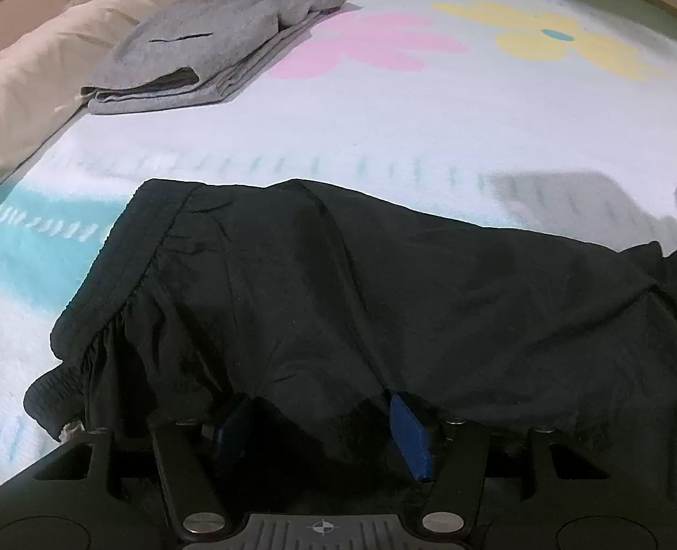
From where the camera stands, is the black pants at <381, 306> or point <623, 59> closer?
[A] point <623, 59> [B] the black pants at <381, 306>
Answer: B
From where the camera stands, is point <567, 264> or point <572, 17> closer?
[A] point <567, 264> [B] point <572, 17>
Answer: A
From where the camera stands, is point <231, 235> or point <433, 380> closer?
[A] point <231, 235> [B] point <433, 380>
Answer: B
How far off is point <378, 282> from whoever took this picture?
[A] 53 millimeters [B] 154 millimeters [C] 90 millimeters [D] 261 millimeters
Answer: B
Tell me the distance from the camera to point <134, 401>.
[A] 131 millimeters [B] 1286 millimeters [C] 600 millimeters [D] 280 millimeters
Answer: A
